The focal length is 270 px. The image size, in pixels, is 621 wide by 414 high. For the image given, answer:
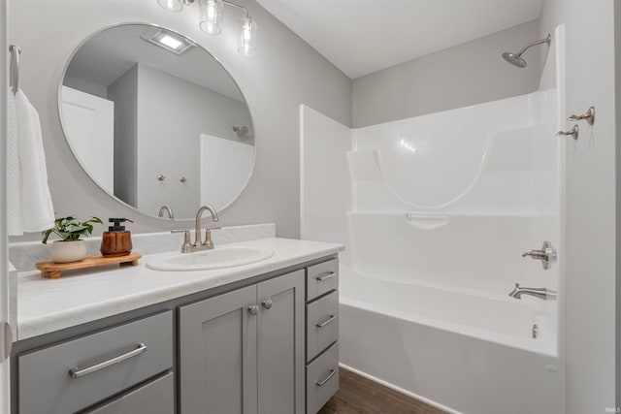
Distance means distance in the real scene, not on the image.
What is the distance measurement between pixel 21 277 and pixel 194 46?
1.25m

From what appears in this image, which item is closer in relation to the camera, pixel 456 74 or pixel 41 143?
pixel 41 143

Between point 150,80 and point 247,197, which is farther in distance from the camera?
point 247,197

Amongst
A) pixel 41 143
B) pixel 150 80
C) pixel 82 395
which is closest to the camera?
pixel 82 395

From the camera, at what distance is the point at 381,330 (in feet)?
5.34

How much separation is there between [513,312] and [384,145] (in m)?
1.71

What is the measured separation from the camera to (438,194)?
2355 millimetres

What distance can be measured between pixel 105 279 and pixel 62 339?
0.27m

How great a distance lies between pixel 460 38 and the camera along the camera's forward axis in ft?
7.15

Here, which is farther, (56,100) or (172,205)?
(172,205)

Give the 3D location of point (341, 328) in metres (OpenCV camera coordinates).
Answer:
(0.21, 0.82, 1.80)

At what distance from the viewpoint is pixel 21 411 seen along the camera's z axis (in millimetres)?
504

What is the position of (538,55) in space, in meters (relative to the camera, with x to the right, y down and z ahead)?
(1.67, -1.11, 1.96)

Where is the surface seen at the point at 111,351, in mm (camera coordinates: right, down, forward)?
(-457, 332, 611)

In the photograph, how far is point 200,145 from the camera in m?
1.46

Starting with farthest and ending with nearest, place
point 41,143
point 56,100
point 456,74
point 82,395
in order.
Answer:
point 456,74, point 56,100, point 41,143, point 82,395

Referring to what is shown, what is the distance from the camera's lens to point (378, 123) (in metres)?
2.72

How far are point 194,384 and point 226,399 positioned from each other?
0.16 m

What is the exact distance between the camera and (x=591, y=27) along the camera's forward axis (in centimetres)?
84

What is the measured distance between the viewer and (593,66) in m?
0.82

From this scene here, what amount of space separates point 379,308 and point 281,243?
29.5 inches

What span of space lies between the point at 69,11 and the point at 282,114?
46.9 inches

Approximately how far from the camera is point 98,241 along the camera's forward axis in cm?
103
